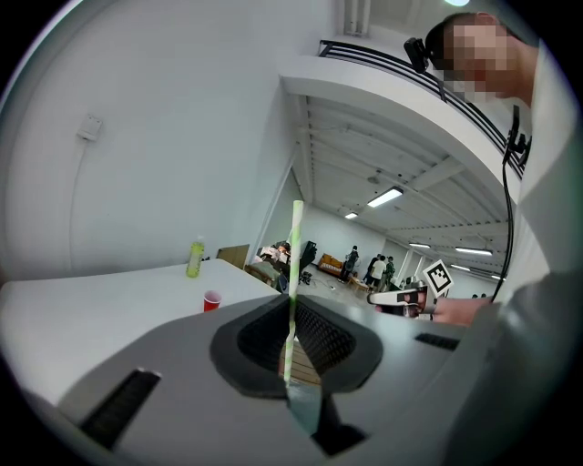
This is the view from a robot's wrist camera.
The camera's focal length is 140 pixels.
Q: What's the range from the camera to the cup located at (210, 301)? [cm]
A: 41.3 centimetres
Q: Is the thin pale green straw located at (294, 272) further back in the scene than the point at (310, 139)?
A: no
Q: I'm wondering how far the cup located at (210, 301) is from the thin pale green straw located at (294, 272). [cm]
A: 47.4 centimetres
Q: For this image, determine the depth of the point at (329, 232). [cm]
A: 525.7 centimetres
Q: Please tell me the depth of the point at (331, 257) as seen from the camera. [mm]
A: 5269 millimetres
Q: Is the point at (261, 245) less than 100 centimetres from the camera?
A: no
